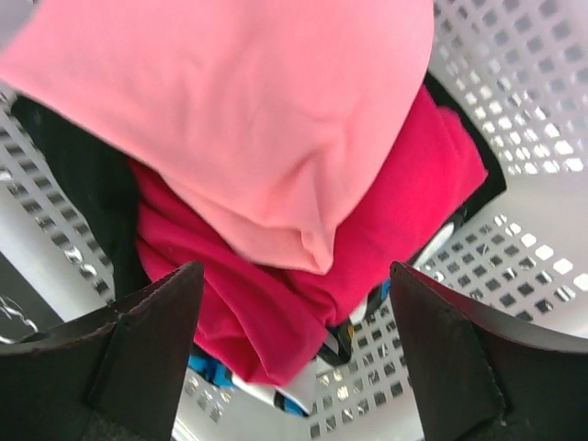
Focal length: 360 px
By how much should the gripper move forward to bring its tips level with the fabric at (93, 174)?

4 cm

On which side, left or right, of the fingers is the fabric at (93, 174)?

left

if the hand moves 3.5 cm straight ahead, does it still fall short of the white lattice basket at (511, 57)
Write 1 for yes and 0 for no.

1

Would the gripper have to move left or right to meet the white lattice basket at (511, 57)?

right

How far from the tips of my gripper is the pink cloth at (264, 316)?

4 cm

